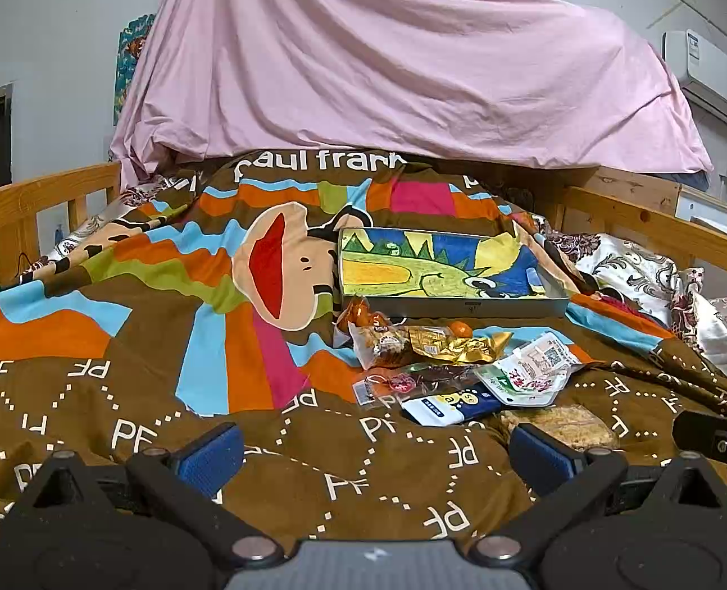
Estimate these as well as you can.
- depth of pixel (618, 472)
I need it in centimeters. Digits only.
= 7.4
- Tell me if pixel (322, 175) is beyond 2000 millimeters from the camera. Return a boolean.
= False
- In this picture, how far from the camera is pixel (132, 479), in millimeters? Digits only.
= 77
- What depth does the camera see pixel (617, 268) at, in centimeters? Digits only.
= 62.1
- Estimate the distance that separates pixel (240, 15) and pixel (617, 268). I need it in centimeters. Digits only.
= 108.1
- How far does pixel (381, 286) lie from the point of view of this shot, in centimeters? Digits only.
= 63.8
